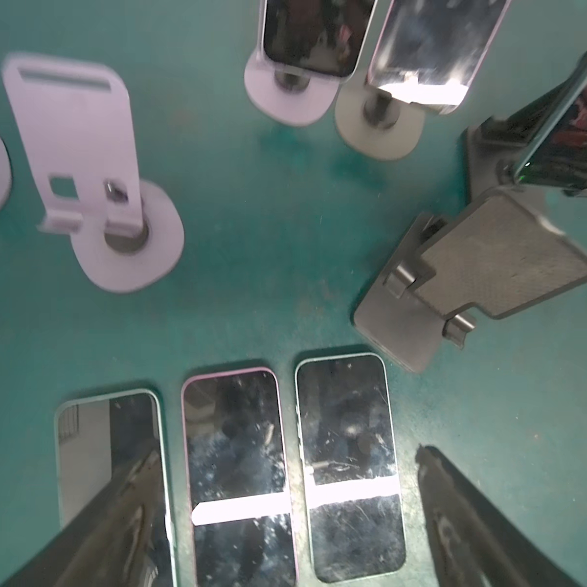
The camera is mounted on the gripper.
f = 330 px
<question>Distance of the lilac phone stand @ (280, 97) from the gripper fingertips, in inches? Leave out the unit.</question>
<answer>11.4</answer>
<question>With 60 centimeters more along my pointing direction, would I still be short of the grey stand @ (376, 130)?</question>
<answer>no</answer>
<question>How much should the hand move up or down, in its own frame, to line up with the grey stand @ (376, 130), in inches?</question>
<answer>up by 2.7</answer>
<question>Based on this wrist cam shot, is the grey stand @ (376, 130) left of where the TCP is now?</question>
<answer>no</answer>
